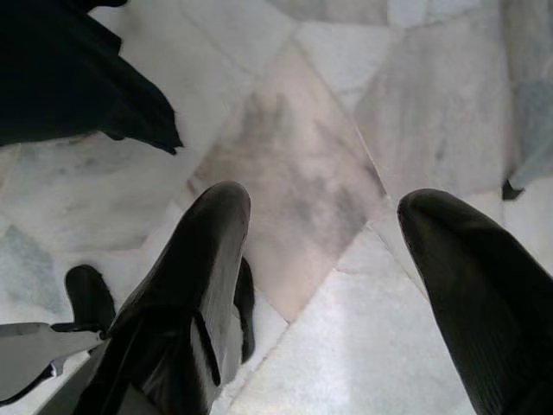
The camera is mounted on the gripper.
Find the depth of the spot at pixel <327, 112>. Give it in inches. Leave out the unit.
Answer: 24.2
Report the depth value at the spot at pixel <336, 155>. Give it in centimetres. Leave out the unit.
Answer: 61.5
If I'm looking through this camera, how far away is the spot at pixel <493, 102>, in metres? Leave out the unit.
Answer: 0.593
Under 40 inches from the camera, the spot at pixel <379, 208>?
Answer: yes
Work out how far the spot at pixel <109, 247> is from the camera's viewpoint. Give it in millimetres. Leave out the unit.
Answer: 640
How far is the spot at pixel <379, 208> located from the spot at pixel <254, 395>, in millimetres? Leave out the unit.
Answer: 408
